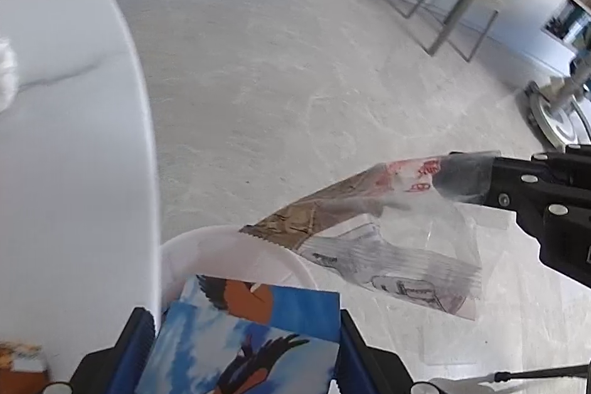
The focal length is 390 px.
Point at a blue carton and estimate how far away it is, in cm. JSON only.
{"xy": [247, 372], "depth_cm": 9.2}
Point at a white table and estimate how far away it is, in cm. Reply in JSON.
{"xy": [27, 196], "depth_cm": 23.4}
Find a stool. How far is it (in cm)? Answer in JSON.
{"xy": [460, 2], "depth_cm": 127.2}
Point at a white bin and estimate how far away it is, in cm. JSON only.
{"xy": [184, 246], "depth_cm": 49.8}
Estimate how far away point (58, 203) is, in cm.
23.6
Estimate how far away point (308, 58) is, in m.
1.36
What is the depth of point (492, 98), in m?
1.53
